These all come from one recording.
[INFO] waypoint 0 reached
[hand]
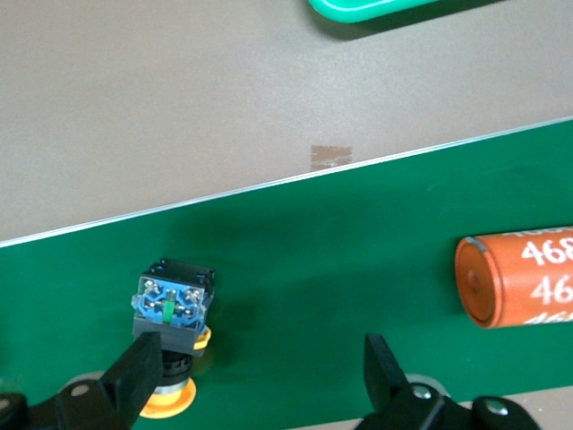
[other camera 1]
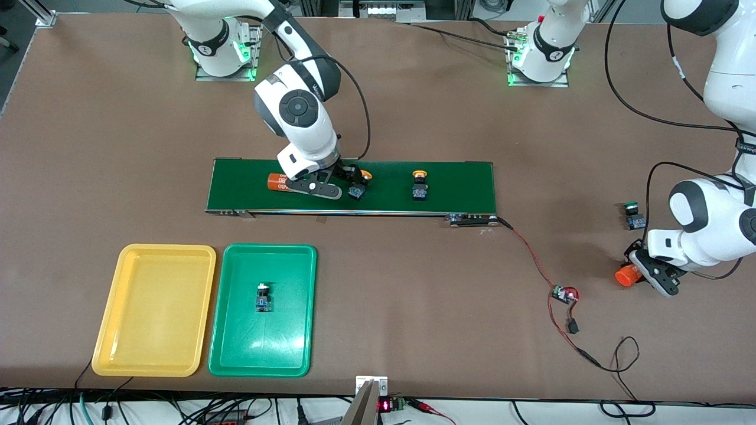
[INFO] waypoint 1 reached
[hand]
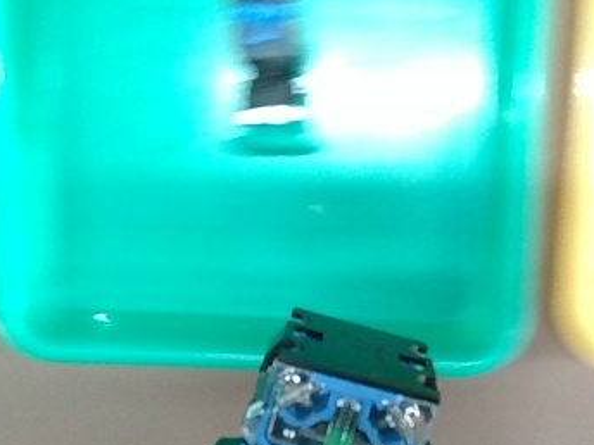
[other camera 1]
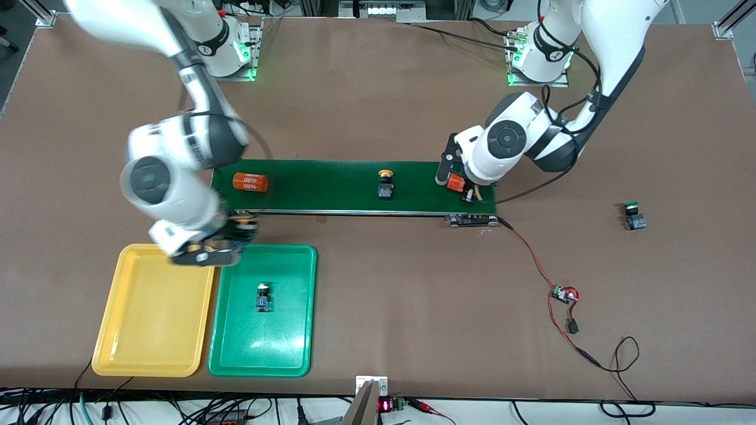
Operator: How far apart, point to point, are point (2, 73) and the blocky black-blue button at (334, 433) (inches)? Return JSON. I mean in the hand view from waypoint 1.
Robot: {"value_in": 10.1}
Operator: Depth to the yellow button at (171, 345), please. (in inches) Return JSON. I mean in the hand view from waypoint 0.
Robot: {"value_in": 6.4}
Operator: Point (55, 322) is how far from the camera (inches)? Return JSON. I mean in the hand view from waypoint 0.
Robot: {"value_in": 8.1}
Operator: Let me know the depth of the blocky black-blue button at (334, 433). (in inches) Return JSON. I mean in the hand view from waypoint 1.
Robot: {"value_in": 5.2}
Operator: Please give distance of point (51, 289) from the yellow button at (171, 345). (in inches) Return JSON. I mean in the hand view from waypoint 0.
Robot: {"value_in": 3.7}
